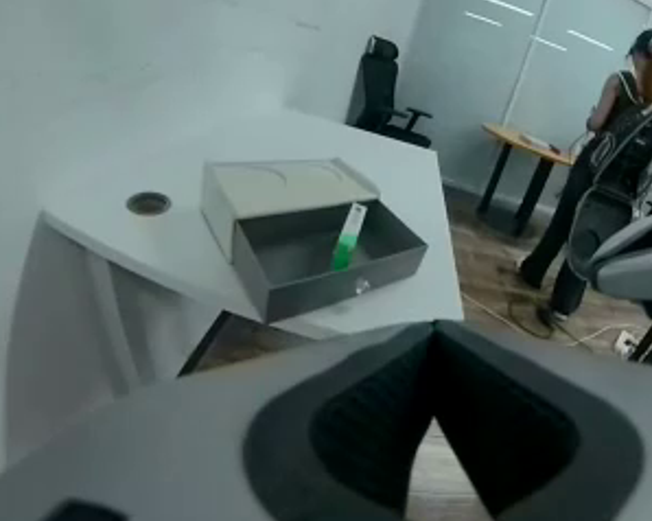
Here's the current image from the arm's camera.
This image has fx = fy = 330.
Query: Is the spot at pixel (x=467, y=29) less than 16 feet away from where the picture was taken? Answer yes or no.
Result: yes
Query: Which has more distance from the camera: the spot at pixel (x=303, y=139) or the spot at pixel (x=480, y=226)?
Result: the spot at pixel (x=480, y=226)
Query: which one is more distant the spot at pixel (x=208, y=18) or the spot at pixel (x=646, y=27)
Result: the spot at pixel (x=646, y=27)
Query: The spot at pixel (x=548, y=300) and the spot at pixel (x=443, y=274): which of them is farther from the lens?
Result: the spot at pixel (x=548, y=300)
